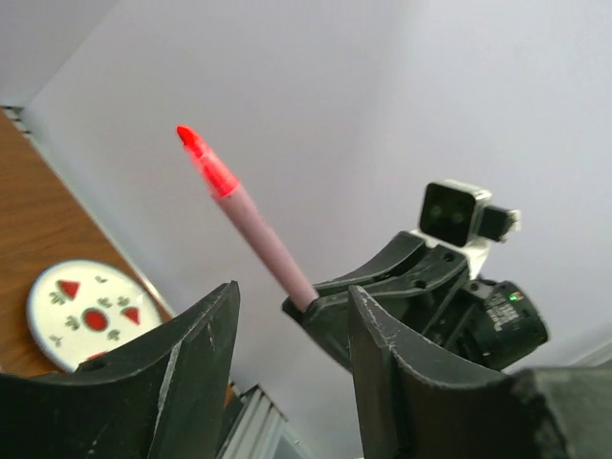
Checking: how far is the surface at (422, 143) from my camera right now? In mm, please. Close to 627 millimeters.
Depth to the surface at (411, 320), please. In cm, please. 22.7 centimeters.
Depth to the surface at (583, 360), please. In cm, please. Close to 63.6 centimeters.
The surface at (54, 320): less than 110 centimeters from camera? Yes.
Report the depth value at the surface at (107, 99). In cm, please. Maybe 71.7 centimeters.
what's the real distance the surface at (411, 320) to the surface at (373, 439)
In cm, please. Just about 14.5 centimeters.
